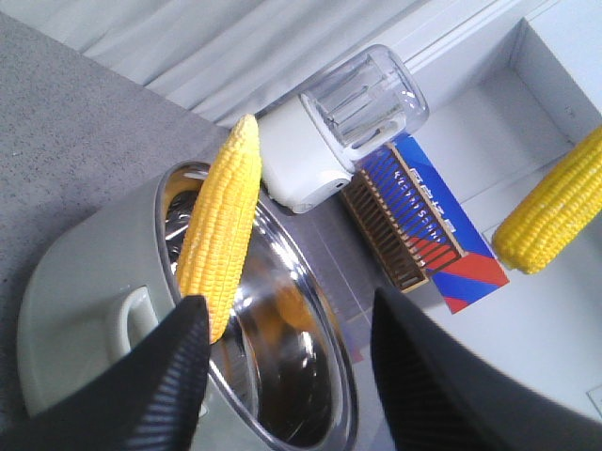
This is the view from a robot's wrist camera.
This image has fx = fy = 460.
Which is more close to camera, pixel [24, 32] or pixel [182, 95]?
pixel [24, 32]
What depth would a depth sensor at the camera report for pixel [468, 148]? Round it.
1.6 m
Tell me how far into the scene pixel [392, 259] sits, measured from the camera. Round it.
1.5 m
If you measured straight from pixel [182, 95] to pixel [392, 259] with a ruler, what would you get? Round it.
0.9 m
Please report the distance between the lens and pixel [520, 185]. Round it.
1.6 m
Could you estimate how far pixel [447, 196] is from the camera? Round it.
1.6 m
I need the actual distance from pixel [468, 148] to pixel [24, 32], not the on-screen one. Round it.
1.4 m
Could you tell me how far apart pixel [447, 196] and pixel [74, 313] really are? Round it.
1.5 m
